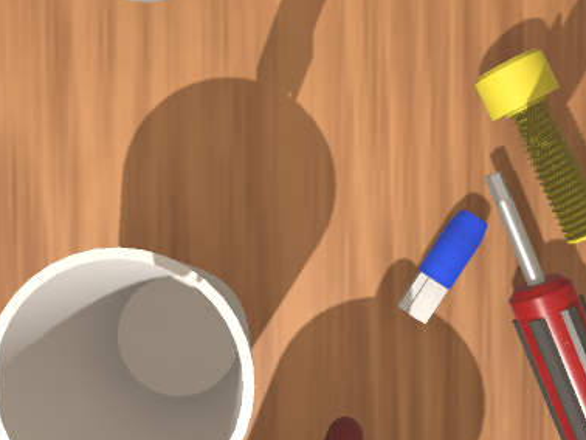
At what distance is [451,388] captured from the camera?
27.2cm

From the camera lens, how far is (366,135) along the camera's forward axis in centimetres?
27.3

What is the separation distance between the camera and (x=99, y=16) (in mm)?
278

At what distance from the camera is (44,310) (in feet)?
0.704

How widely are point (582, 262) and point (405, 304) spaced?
6.8 centimetres

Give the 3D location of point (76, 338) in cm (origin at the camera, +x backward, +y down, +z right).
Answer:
(-24.4, 3.9, -7.0)

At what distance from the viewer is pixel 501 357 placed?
27.1cm

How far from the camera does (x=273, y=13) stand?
0.274 metres

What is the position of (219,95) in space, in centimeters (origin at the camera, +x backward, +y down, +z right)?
(-27.6, -4.6, -2.7)

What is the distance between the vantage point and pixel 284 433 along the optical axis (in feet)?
0.905

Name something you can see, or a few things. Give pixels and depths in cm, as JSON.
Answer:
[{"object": "cup", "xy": [120, 380], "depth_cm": 26.5}, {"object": "bolt", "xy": [558, 169], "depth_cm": 25.2}, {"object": "screwdriver", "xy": [569, 363], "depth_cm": 24.6}, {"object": "plug", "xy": [444, 265], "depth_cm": 25.9}]

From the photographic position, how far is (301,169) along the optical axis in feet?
0.900

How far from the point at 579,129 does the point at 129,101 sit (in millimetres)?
165
